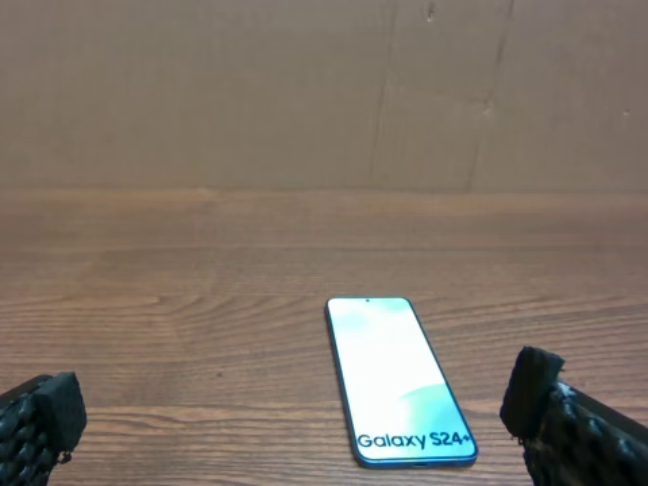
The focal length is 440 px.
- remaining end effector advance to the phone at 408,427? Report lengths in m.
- 0.129 m.
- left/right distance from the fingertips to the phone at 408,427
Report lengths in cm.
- Right by 8.3 cm.
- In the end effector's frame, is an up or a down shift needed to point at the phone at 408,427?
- Down.
